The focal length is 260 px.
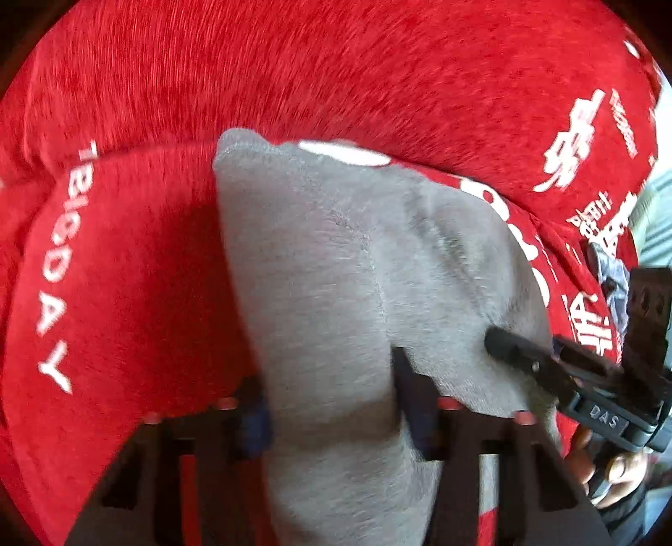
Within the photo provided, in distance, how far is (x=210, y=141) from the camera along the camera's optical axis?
0.174 metres

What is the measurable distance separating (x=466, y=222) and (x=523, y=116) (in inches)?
6.05

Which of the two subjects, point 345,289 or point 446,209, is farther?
point 446,209

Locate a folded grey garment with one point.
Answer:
[336,269]

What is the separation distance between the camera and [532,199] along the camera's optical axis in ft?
1.037

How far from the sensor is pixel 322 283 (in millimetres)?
103

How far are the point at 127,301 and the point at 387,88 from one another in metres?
0.233

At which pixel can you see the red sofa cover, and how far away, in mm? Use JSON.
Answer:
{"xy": [126, 261], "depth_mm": 131}

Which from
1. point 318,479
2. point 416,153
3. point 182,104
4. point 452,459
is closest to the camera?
point 452,459

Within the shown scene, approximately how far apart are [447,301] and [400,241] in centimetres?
4.7

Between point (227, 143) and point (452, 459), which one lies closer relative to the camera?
point (452, 459)

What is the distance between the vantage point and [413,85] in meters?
0.148

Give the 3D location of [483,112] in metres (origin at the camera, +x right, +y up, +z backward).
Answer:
(0.133, 0.159, -0.169)

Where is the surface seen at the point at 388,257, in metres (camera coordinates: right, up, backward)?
(0.030, 0.017, -0.150)

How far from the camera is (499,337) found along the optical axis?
0.133 metres

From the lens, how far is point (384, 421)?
8.9 centimetres

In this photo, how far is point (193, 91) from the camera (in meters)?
0.122

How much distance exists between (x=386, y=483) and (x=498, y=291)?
13.8 centimetres

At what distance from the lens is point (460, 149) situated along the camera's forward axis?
220 millimetres

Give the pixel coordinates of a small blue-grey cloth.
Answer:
(612, 273)
